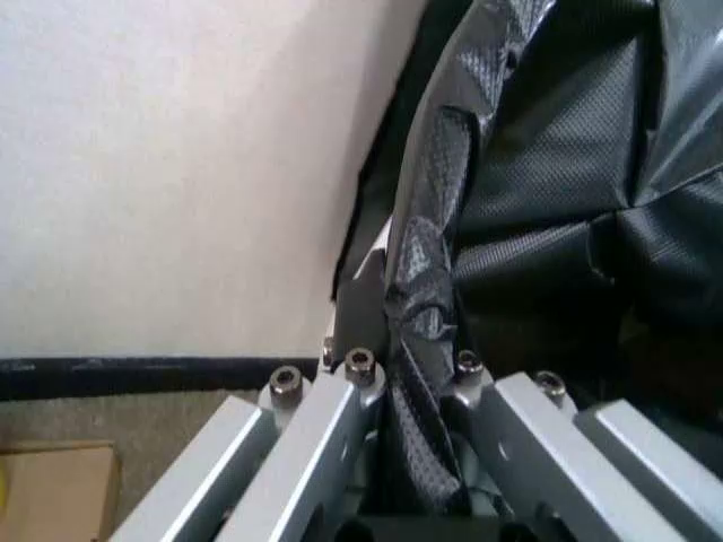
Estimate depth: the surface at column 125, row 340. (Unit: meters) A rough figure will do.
0.41 m

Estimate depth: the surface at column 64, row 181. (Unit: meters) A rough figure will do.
0.30 m

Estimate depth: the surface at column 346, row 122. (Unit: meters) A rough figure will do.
0.34 m

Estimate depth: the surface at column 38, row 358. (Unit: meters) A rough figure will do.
0.40 m

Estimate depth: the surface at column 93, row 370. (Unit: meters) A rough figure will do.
0.42 m

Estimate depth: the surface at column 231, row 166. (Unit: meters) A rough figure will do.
0.33 m

